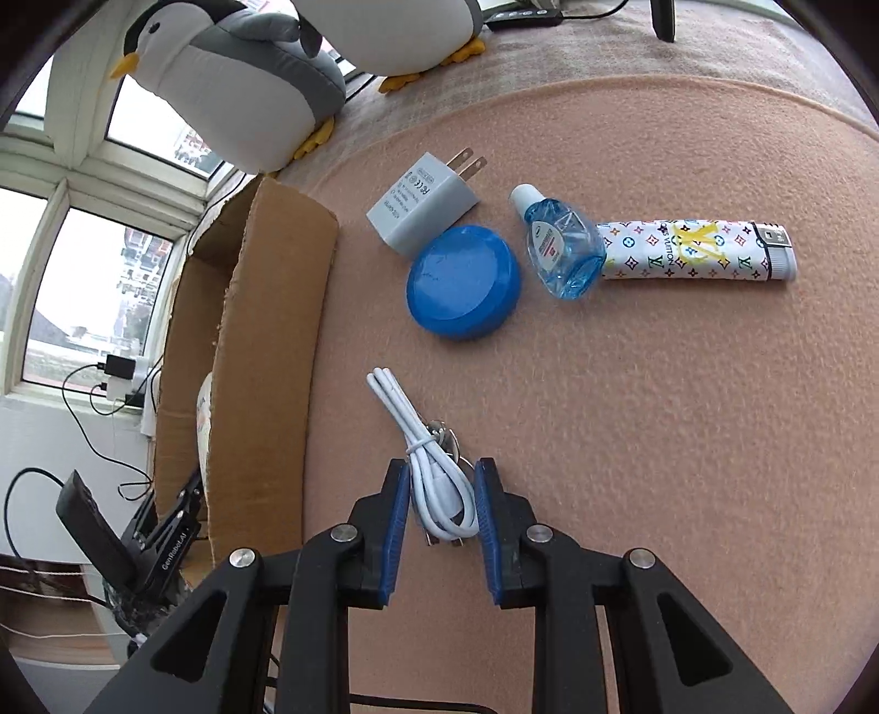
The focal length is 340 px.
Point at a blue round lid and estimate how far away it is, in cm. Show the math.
Position in the image: (462, 288)
Edge pixels: (426, 329), (502, 239)
Size in pixels = sqrt((502 - 426)**2 + (329 - 239)**2) = 118 px
Actual size ~ 4.7 cm
Depth = focal length * actual size / size in pixels = 340 * 4.7 / 118 = 13.5 cm
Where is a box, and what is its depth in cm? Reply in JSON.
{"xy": [248, 301], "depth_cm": 14.2}
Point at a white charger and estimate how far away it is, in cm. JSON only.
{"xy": [432, 194], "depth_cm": 13.4}
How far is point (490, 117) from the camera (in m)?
0.152
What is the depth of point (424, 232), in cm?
14.6
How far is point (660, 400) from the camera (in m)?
0.096
